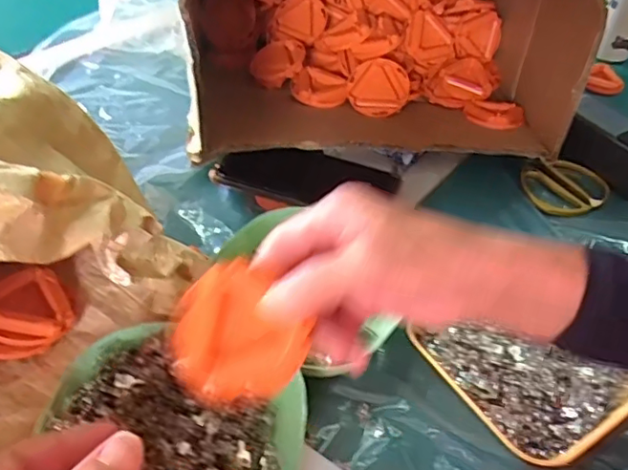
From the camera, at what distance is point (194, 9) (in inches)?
27.63

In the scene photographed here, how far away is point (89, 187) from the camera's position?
0.290m

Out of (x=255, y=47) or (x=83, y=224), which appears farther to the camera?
(x=255, y=47)

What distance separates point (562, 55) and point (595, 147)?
111 mm

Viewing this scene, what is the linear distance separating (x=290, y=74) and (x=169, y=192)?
0.212 metres

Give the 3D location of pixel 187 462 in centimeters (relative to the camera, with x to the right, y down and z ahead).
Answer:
(-6.7, 12.2, 31.6)

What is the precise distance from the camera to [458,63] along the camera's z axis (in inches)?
27.27

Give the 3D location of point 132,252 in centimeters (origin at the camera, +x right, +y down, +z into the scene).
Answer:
(-10.1, 1.0, 33.2)

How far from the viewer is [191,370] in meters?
0.267

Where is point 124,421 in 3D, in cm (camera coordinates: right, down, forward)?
(-10.4, 10.3, 32.5)

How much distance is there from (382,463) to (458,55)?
527 millimetres

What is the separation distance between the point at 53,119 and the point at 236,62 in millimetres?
422

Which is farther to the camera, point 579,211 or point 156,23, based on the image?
point 156,23

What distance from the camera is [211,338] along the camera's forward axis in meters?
0.272

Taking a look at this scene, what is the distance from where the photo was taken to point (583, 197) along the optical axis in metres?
0.580

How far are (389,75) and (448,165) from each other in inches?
4.75

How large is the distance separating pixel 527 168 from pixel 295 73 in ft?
0.898

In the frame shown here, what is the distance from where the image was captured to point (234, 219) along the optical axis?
1.722 ft

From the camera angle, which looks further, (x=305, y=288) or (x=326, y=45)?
(x=326, y=45)

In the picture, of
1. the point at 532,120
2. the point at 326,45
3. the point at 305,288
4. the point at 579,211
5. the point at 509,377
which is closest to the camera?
the point at 305,288

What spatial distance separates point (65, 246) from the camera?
0.269 m

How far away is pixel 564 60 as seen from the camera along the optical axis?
0.565 metres

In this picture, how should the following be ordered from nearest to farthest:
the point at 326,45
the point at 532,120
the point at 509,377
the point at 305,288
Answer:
the point at 305,288
the point at 509,377
the point at 532,120
the point at 326,45
